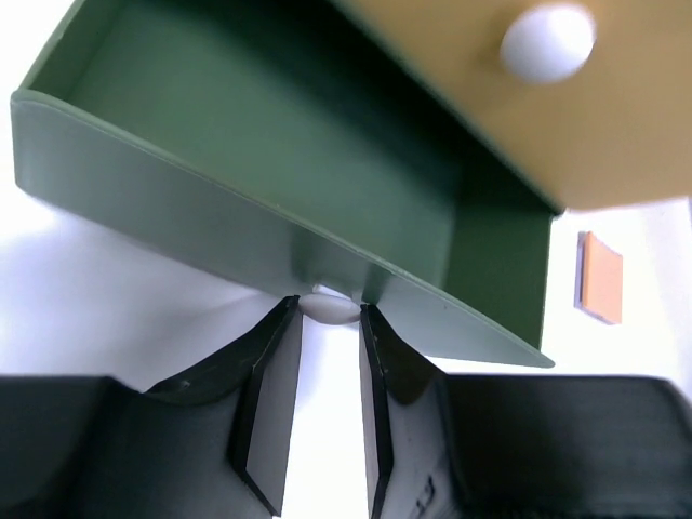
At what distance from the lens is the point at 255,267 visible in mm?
143

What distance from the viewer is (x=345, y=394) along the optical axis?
0.196 metres

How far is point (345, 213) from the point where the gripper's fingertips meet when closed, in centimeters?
6.3

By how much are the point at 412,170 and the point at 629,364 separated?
32.4 centimetres

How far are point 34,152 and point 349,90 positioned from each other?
0.469ft

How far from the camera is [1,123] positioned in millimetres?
129

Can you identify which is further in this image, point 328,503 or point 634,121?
point 328,503

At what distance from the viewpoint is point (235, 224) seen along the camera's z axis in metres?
0.112

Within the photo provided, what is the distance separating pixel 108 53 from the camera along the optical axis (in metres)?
0.145

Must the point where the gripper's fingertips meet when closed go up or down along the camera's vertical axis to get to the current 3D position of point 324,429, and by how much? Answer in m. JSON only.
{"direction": "down", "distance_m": 0.057}

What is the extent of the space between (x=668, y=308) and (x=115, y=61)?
57.3 centimetres

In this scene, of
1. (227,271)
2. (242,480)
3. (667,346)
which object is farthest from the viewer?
(667,346)

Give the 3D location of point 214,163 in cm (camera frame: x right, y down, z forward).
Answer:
(-5.1, -3.8, 16.4)

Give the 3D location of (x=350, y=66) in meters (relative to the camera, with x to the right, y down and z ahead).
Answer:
(0.002, -0.097, 0.207)

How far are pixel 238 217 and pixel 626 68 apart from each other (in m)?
0.111

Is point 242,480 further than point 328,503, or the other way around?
point 328,503

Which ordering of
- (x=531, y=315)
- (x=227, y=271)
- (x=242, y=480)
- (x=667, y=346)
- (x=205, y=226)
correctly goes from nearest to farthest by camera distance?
(x=242, y=480) < (x=205, y=226) < (x=227, y=271) < (x=531, y=315) < (x=667, y=346)

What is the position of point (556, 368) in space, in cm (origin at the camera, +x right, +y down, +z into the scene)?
(15.7, 7.8, 31.5)

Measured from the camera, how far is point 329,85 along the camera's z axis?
0.654 feet

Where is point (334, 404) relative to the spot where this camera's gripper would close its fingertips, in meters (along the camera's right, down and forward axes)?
(0.001, 0.047, 0.042)

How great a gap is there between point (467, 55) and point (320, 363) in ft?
0.437

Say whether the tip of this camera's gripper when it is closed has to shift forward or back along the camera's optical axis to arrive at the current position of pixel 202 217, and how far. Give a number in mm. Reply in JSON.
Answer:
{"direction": "back", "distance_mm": 36}

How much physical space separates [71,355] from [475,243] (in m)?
0.181

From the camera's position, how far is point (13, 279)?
0.414ft

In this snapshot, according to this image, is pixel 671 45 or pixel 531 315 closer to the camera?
pixel 671 45

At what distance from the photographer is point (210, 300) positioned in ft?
0.531

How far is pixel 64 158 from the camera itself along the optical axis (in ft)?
0.324
